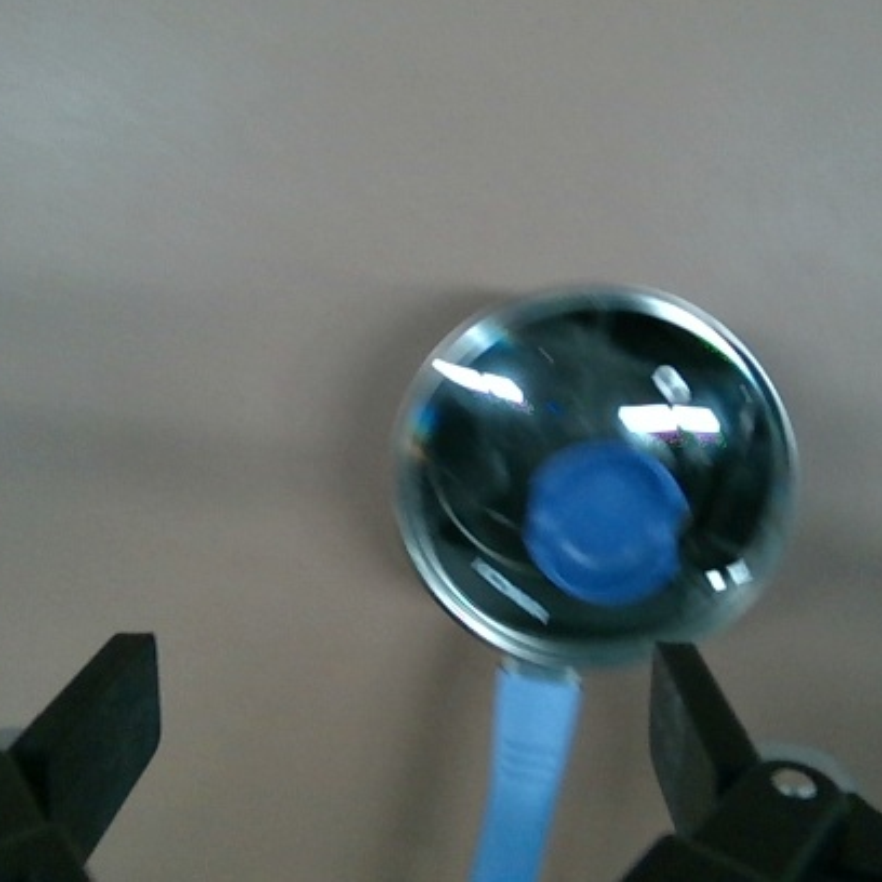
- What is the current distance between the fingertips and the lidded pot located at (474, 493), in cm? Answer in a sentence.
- Distance from the claw tips to the lidded pot located at (474, 493) is estimated at 21.6 centimeters.
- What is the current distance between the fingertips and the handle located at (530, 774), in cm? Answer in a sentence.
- Distance from the claw tips to the handle located at (530, 774) is estimated at 25.2 centimeters.
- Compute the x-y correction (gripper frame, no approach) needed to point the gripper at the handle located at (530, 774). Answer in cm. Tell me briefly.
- Shift 4.3 centimeters right and 14.0 centimeters down.
